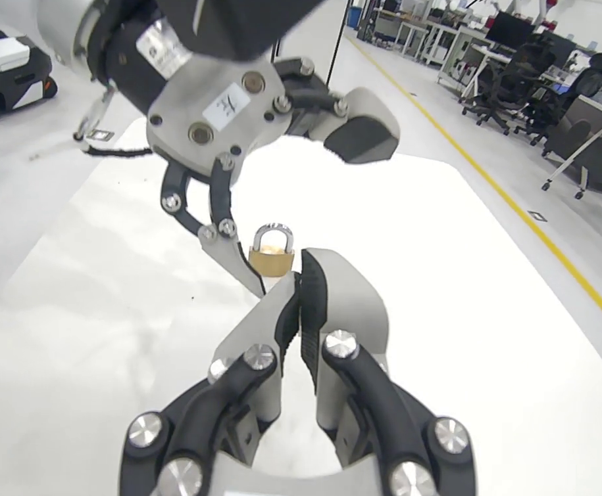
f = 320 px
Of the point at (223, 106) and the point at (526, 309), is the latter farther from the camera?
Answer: yes
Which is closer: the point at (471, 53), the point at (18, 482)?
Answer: the point at (18, 482)
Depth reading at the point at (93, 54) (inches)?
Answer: 5.7 inches
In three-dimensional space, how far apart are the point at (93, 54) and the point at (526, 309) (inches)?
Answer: 17.4 inches
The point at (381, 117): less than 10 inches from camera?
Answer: yes
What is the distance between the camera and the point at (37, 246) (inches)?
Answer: 11.5 inches
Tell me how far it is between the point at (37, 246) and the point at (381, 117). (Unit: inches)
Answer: 13.1 inches
